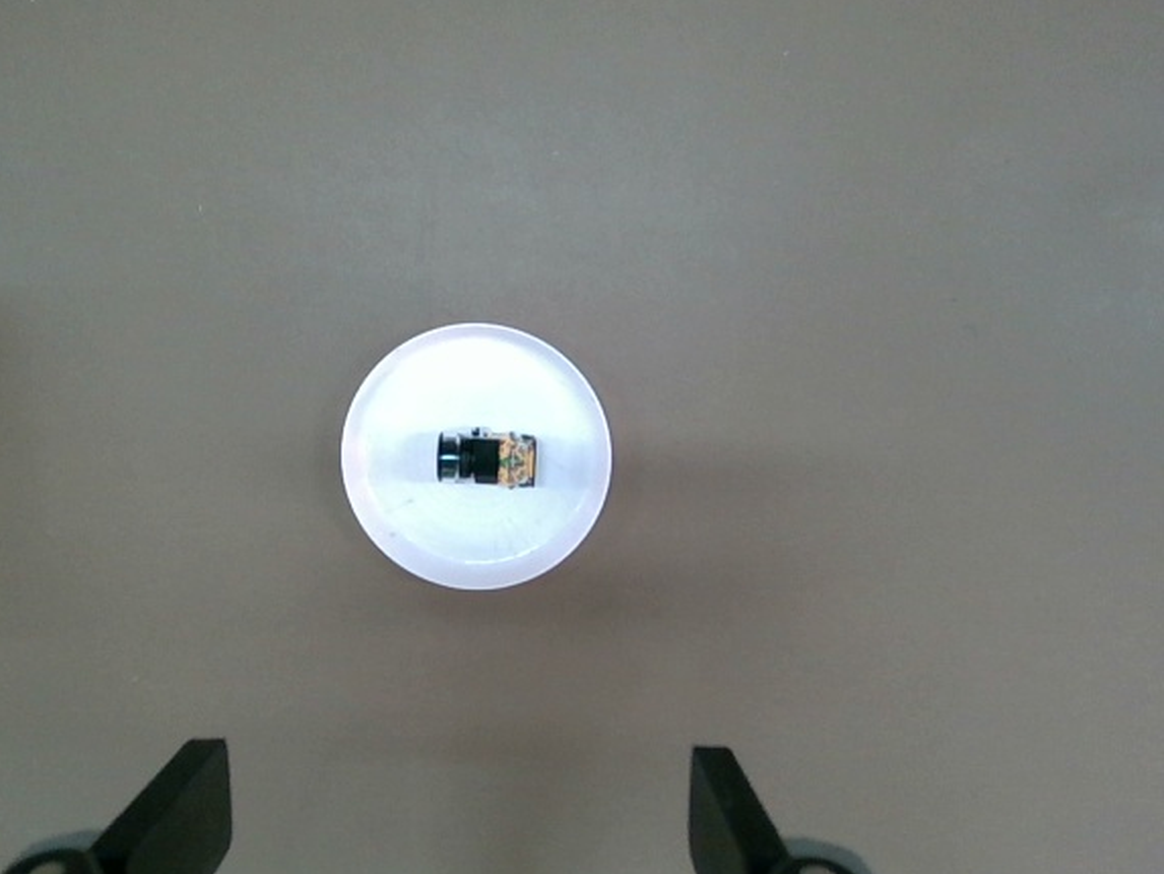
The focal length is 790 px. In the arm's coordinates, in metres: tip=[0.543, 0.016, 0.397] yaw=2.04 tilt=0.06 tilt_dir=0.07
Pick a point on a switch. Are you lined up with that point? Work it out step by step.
Switch: pixel (488, 460)
Spot straight below the gripper: (510, 473)
Gap right in the picture ≈ -0.014 m
Gap up in the picture ≈ 0.009 m
Picture right, in the arm's axes = (cos(yaw), sin(yaw)) = (cos(2.04), sin(2.04)) = (-0.452, 0.892)
Picture up, in the arm's axes = (-sin(yaw), cos(yaw)) = (-0.892, -0.452)
Move = gap right × picture right + gap up × picture up = -0.014 × (-0.452, 0.892) + 0.009 × (-0.892, -0.452) = (-0.002, -0.017) m
Goal = tip + move = (0.543, 0.016) + (-0.002, -0.017) = (0.541, -0.001) m
Length of the move = √((-0.002)² + (-0.017)²) = 0.017 m
Lined up (within 0.02 m)? 0.017 < 0.02, so yes
